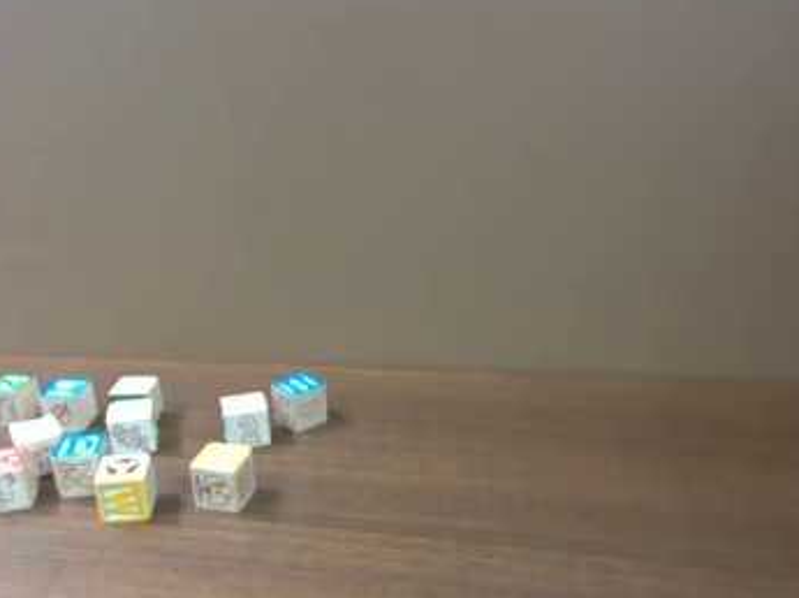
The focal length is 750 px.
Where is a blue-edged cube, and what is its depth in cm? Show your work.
Pixel: (302, 404)
Edges: (296, 373), (302, 429)
Apparent size = √((302 − 296)² + (429 − 373)²) = 56 px
Real size ≈ 4.0 cm
Depth = focal length × real size / apparent size = 750 × 4.0 / 56 = 53.6 cm
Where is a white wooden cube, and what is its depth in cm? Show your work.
Pixel: (8, 480)
Edges: (5, 448), (5, 511)
Apparent size = 511 − 448 = 63 px
Real size ≈ 3.9 cm
Depth = focal length × real size / apparent size = 750 × 3.9 / 63 = 46.4 cm
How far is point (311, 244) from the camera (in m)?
0.615
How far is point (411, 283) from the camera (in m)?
0.612
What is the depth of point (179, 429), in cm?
55.9
